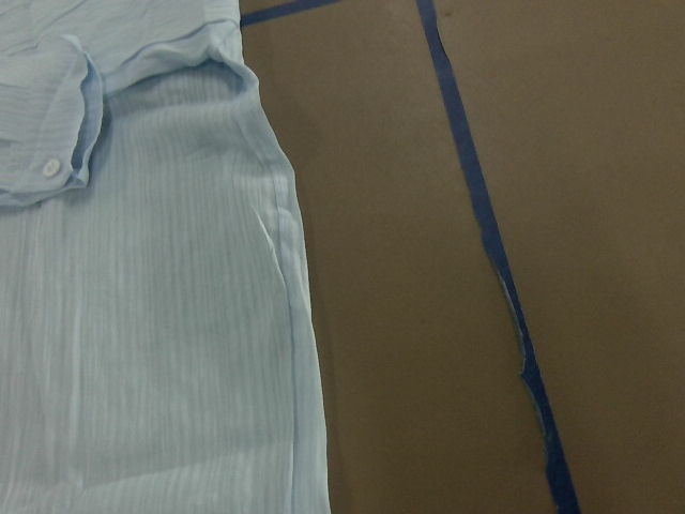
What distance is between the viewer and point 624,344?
0.741 ft

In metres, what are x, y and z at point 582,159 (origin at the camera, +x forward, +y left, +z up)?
(0.258, -0.124, 0.050)

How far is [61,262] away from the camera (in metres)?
0.29

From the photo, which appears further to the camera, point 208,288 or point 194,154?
point 194,154

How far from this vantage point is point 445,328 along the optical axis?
241mm

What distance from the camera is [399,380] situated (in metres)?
0.24

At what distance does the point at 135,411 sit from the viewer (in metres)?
0.25

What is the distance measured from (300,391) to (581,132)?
199 mm

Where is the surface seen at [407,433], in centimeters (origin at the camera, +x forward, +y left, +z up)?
(22.9, -2.9, -8.2)

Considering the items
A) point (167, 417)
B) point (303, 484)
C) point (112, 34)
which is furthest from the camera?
point (112, 34)

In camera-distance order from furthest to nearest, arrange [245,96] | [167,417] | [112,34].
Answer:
[112,34]
[245,96]
[167,417]

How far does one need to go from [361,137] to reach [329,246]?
6.8 centimetres

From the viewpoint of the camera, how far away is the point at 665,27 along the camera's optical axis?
27.5 centimetres

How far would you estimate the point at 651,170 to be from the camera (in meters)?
0.25

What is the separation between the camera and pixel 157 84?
31.3 centimetres

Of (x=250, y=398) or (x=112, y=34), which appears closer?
(x=250, y=398)

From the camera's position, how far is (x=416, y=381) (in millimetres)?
235

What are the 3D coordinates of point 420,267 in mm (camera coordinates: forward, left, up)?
(253, -39, -6)

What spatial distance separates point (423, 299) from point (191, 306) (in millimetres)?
123

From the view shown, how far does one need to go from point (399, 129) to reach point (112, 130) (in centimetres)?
18.1

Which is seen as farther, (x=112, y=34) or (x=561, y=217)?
(x=112, y=34)

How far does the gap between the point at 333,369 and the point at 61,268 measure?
171 mm

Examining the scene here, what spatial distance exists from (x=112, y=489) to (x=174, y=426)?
0.04 metres
